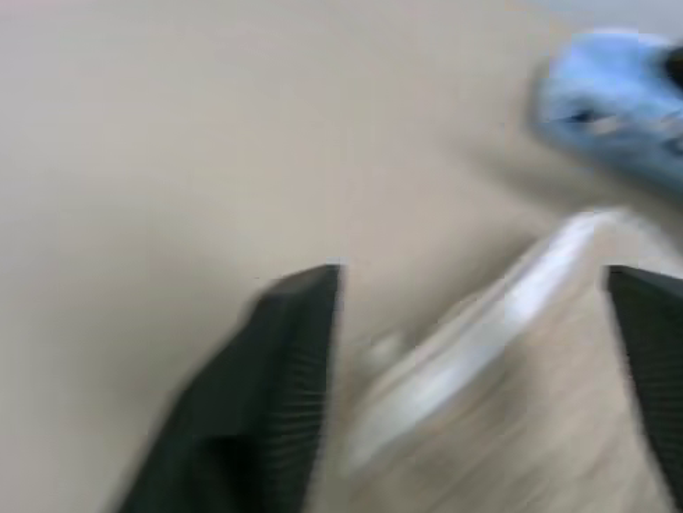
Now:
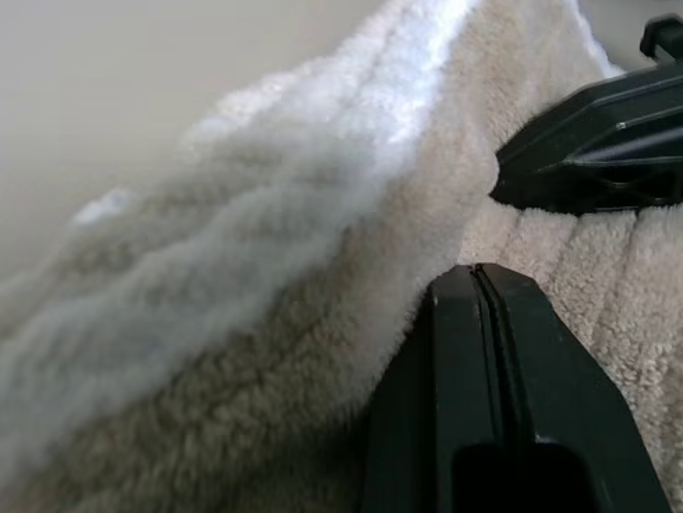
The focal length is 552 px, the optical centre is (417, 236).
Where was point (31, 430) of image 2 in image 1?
[391, 434]
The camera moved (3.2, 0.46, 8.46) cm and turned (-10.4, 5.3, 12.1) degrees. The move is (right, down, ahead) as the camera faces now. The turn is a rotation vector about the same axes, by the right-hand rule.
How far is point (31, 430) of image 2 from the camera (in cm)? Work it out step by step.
In image 1: (391, 434)
Lens distortion: too large to triangulate
Estimated depth ≈ 6.1 cm
